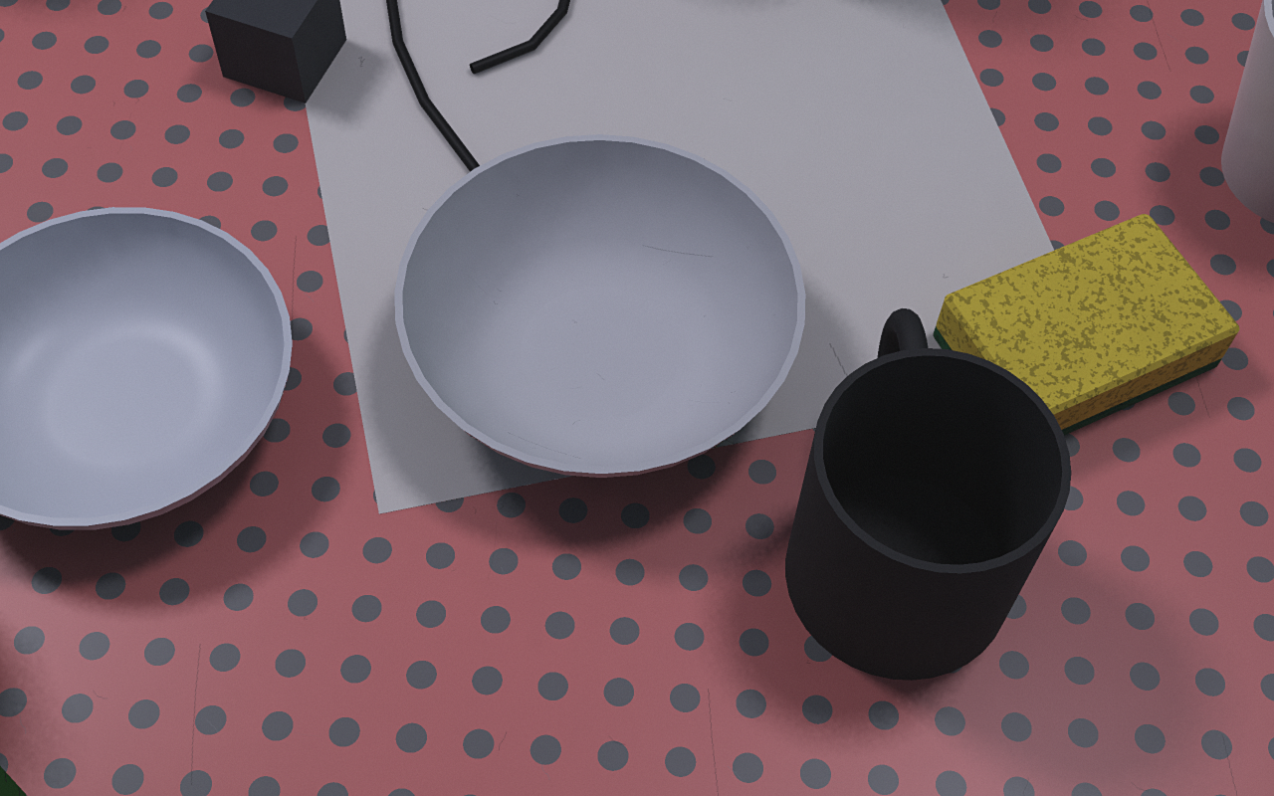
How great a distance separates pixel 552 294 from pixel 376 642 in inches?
6.43

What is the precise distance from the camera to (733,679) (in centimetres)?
60.1

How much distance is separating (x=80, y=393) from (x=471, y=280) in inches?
6.25

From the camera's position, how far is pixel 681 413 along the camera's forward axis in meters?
0.650

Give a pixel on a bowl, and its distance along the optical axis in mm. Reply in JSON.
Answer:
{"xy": [131, 364], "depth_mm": 658}

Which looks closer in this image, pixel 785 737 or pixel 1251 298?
pixel 785 737

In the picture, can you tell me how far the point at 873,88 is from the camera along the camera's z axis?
74.9 cm

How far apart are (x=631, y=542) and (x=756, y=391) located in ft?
0.243

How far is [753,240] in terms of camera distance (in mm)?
662

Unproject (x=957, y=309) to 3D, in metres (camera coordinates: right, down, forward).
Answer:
(0.126, -0.035, 0.653)

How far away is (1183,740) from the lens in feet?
1.946

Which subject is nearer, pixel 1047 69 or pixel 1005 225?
pixel 1005 225

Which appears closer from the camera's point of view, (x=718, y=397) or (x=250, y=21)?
(x=718, y=397)

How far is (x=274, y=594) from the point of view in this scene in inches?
24.13

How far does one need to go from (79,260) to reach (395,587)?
189mm

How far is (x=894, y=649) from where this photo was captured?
0.580 m

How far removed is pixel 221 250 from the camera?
0.656 meters

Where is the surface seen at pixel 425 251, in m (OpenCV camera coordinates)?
(-0.082, -0.057, 0.648)
